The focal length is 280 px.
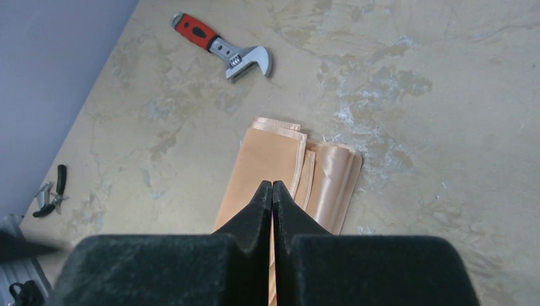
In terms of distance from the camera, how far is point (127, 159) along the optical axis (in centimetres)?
46.7

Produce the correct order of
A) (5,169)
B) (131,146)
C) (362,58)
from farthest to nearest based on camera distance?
1. (5,169)
2. (131,146)
3. (362,58)

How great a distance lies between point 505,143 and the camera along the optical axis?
0.773 ft

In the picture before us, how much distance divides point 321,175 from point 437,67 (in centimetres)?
16.0

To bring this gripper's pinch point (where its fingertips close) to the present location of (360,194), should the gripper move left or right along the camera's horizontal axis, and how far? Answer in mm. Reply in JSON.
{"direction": "right", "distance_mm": 88}

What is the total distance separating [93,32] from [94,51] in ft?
0.124

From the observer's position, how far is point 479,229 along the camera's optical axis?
23.0 cm

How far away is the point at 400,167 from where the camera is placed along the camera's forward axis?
0.270 m

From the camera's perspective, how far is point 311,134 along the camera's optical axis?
32.3 centimetres

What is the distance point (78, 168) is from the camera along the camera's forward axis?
20.82 inches

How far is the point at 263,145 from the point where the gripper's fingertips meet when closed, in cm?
19.5

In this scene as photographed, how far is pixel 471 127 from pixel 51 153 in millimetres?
765

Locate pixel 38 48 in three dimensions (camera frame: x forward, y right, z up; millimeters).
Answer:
(519, -450, 208)

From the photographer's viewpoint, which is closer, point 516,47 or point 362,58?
point 516,47

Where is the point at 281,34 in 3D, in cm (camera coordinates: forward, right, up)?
(37.9, 0.8, 17.0)

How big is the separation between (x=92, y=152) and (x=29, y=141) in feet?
0.565

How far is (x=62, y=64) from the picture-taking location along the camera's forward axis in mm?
555

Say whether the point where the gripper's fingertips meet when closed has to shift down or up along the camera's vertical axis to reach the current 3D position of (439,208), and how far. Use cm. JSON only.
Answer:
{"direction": "down", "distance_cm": 3.0}

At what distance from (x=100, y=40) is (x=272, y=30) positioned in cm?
42.5

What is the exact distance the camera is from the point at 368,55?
312 millimetres

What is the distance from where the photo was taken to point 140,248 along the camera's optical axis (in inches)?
1.30

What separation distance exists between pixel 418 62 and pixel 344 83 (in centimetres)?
7.8

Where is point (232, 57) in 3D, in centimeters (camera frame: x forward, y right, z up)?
(39.4, -6.2, 14.2)

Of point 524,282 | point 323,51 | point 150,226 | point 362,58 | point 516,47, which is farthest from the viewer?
point 150,226

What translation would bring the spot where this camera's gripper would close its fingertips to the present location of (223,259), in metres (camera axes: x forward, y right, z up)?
(-0.117, -0.005, 0.003)

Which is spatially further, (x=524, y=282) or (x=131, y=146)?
(x=131, y=146)

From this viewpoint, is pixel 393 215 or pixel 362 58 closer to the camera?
pixel 393 215
